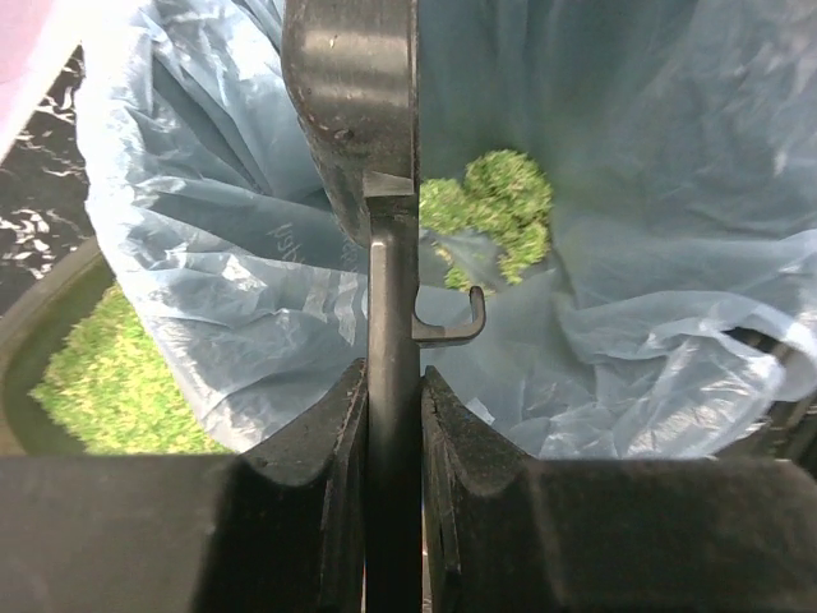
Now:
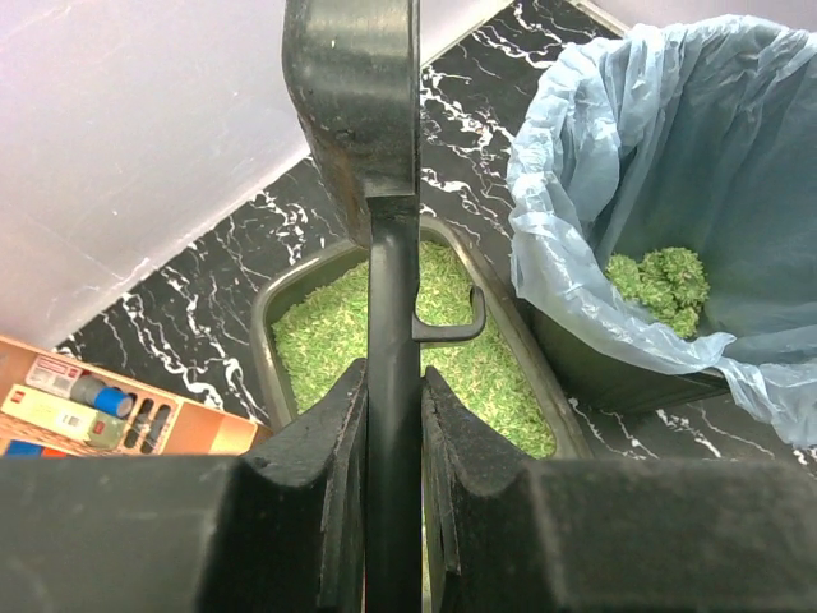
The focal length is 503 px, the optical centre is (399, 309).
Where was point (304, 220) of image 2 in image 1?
[44, 228]
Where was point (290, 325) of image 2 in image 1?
[59, 381]
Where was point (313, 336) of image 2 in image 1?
[96, 384]
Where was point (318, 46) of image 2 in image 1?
moved
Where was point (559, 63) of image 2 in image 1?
out of view
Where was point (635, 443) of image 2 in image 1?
hidden
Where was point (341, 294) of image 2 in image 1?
[112, 320]
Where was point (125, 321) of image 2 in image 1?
out of view
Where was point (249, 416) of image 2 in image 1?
hidden
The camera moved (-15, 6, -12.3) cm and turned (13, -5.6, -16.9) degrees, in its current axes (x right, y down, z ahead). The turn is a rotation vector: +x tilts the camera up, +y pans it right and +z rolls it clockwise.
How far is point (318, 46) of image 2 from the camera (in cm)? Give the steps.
Match in image 1: it moved, so can't triangulate
Depth by eye ≈ 9.9 cm
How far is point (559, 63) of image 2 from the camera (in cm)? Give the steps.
Match in image 1: out of view, so can't triangulate
Depth by eye ≈ 32.2 cm
